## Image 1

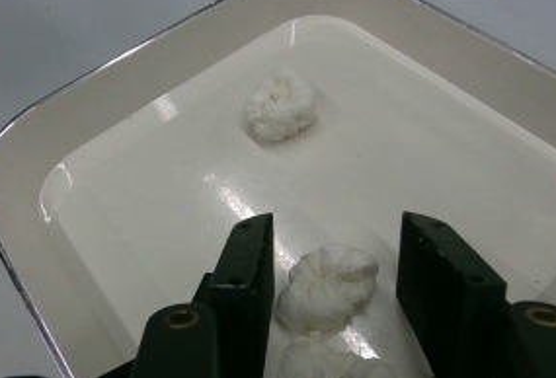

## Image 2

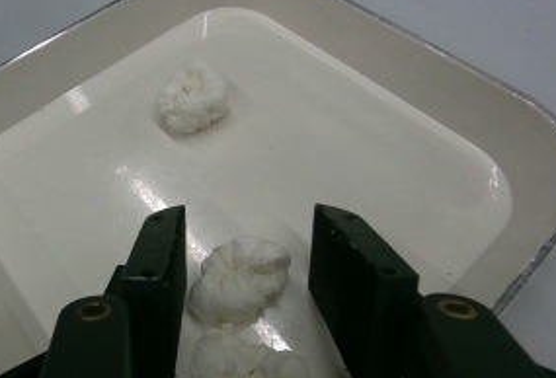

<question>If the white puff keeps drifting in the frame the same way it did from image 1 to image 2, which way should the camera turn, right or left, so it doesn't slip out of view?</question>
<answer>left</answer>
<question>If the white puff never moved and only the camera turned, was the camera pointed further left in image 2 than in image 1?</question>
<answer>no</answer>
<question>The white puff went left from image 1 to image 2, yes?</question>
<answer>yes</answer>
